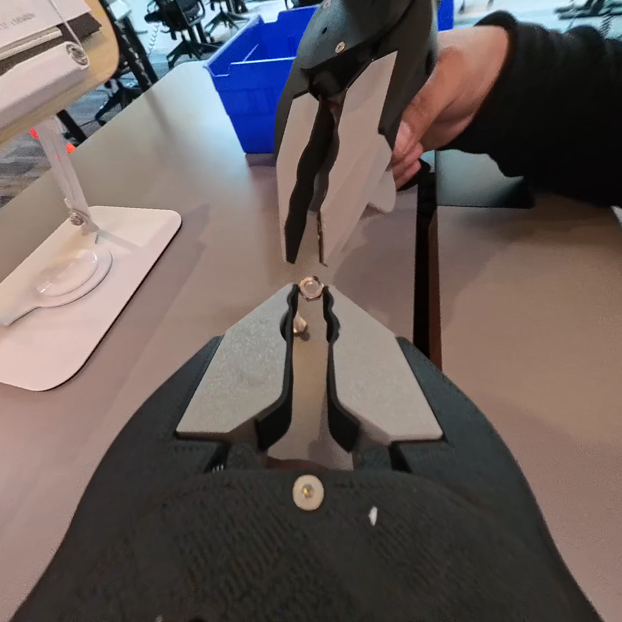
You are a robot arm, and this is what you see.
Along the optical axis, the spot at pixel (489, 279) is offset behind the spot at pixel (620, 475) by 3.1 in.
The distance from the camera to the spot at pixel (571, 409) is 6.6 in.
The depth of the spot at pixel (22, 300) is 10.6 in.
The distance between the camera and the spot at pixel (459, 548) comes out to 1.7 in.
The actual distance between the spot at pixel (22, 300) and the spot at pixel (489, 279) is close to 17.8 in.
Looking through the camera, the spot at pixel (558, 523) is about 5.5 in away.
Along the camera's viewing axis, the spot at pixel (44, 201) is 14.9 in out.
